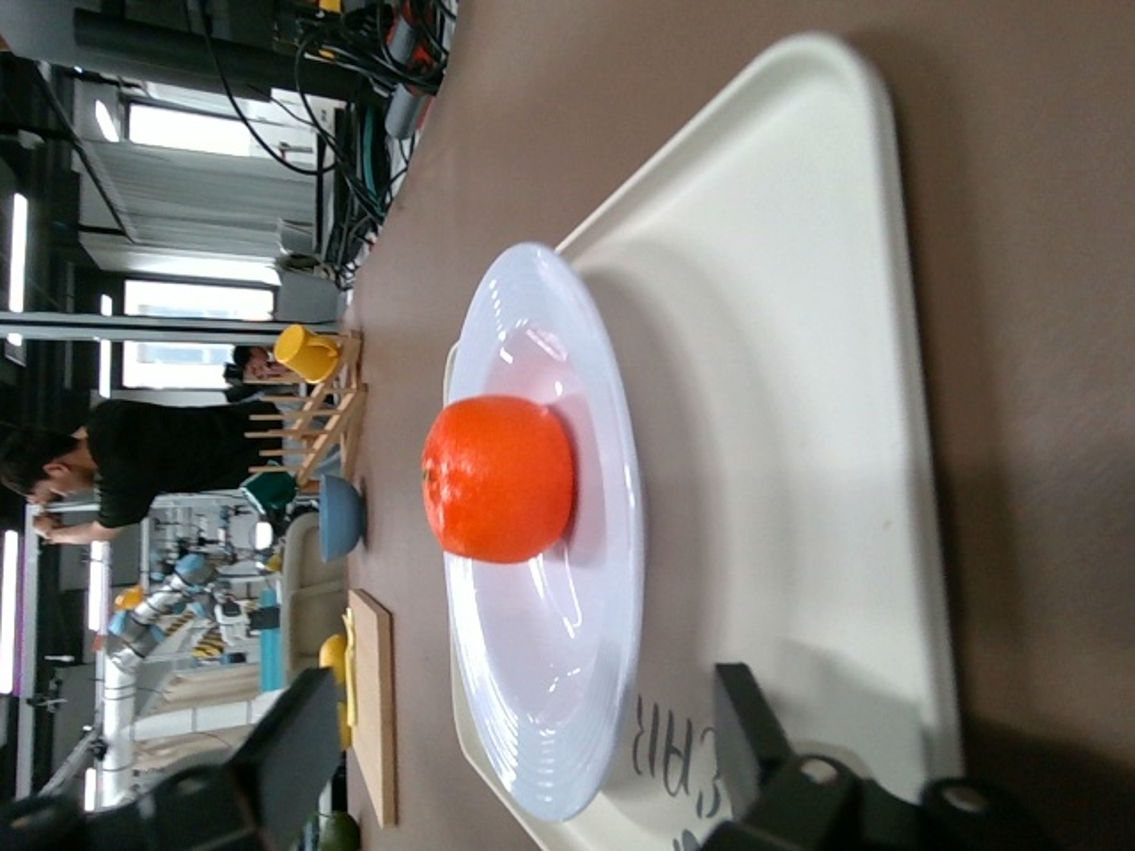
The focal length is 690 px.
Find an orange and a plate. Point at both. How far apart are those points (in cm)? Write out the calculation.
Orange: at (499, 470), depth ≈ 27.1 cm
Plate: at (545, 628), depth ≈ 31.7 cm
Difference across the image ≈ 7.8 cm
Depth difference = 31.7 - 27.1 = 4.6 cm
Total distance = √(difference across the image² + depth difference²) = √(7.8² + 4.6²) = 9.1 cm
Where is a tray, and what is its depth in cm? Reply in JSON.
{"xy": [742, 266], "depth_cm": 19.6}
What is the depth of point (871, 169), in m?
0.149
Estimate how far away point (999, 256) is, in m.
0.131
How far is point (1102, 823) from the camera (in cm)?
11.5
